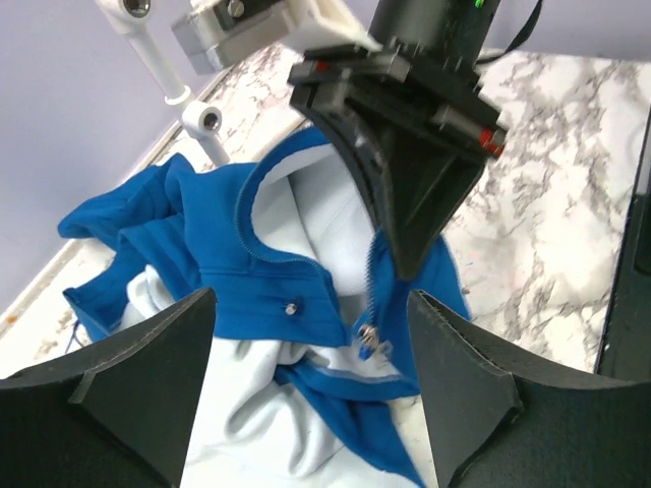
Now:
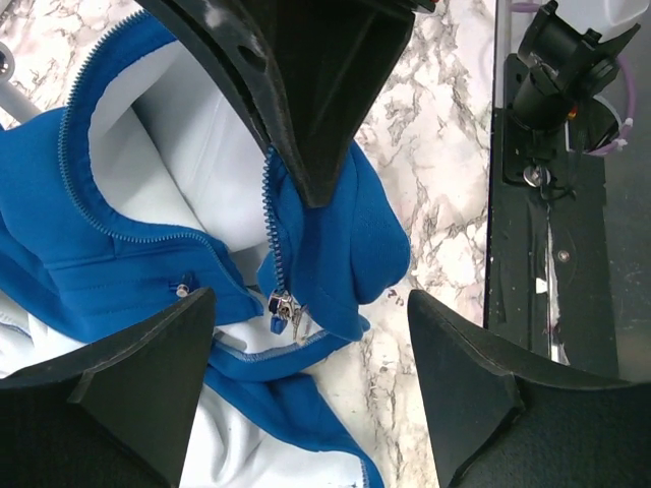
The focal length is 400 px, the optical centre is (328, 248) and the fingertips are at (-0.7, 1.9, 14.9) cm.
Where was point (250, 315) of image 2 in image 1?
[340, 343]
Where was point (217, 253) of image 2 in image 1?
[325, 282]
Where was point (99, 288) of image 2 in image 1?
[232, 294]
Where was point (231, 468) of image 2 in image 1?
[305, 466]
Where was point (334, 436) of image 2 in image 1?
[398, 461]
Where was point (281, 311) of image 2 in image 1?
[366, 340]
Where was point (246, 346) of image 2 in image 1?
[329, 362]
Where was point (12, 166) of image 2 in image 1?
[202, 197]
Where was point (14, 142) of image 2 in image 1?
[207, 181]
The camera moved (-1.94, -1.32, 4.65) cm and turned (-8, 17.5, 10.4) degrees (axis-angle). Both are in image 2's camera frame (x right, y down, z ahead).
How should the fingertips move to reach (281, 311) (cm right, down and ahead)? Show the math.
Same point in image 1: (366, 340)
Lens distortion: small
Corrected for the turn = (366, 340) rotated by (8, -17.5, -10.4) degrees = (254, 286)
Disparity in x = 254 - 281 = -27 px
Pixels from centre = 254 - 328 = -74 px
Depth = (focal length · move right - pixels from centre · move ahead) / disparity = (400 · (-1.94) - (-74) · 4.65) / (-27) = (-776 - (-344.1)) / (-27) = -431.9 / (-27) = 16.0 cm
Right of the camera = (x - centre x) · depth / focal length = (281 - 328) · 16.0 / 400 = -1.9 cm
Down from the camera = (y - centre y) · depth / focal length = (311 - 248) · 16.0 / 400 = 2.5 cm
Offset = (right, down, depth) - fingertips = (-1.9, 2.5, 16.0) - (-0.7, 1.9, 14.9) = (-1.2, 0.6, 1.1) cm
Between the fingers? maybe
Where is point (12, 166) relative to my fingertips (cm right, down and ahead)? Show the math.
Same point in image 1: (202, 197)
Lens distortion: small, but the shift is too small to rely on once the turn is undone
Depth ≈ 26.6 cm
Right of the camera ≈ -21.4 cm
Down from the camera ≈ -5.6 cm
Offset = (right, down, depth) - fingertips = (-21.4, -5.6, 26.6) - (-0.7, 1.9, 14.9) = (-20.7, -7.5, 11.7) cm
Between the fingers? no
